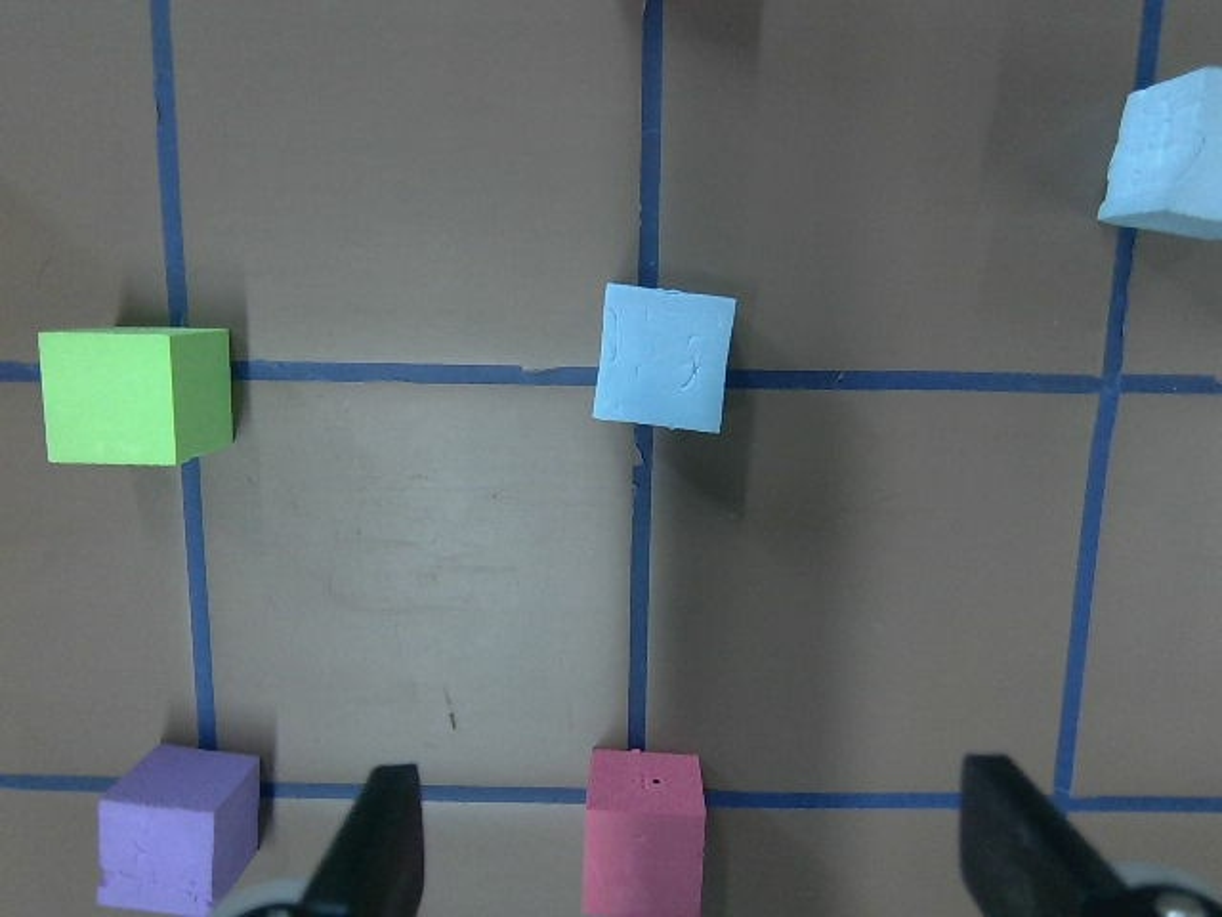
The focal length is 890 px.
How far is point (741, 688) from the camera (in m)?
0.487
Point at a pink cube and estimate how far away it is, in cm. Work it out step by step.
Position in the image: (642, 870)
Endpoints: (587, 832), (703, 838)
Apparent size = sqrt((703 - 587)^2 + (838 - 832)^2) = 116 px
Physical size ≈ 5.8 cm
Distance from the camera = focal length * physical size / apparent size = 890 * 5.8 / 116 = 44.5 cm
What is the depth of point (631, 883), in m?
0.439
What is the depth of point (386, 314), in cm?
45.2
